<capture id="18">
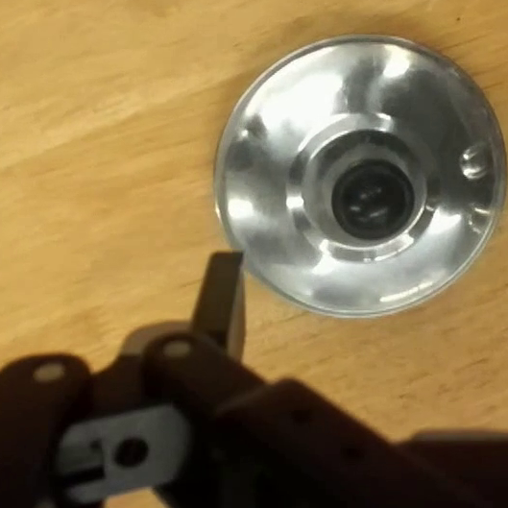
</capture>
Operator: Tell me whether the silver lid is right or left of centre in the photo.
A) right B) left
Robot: A
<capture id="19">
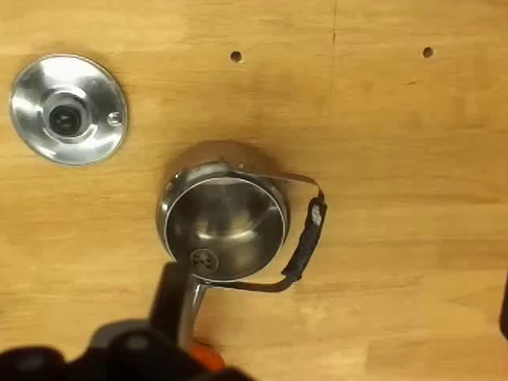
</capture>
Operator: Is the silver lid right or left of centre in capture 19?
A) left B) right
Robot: A
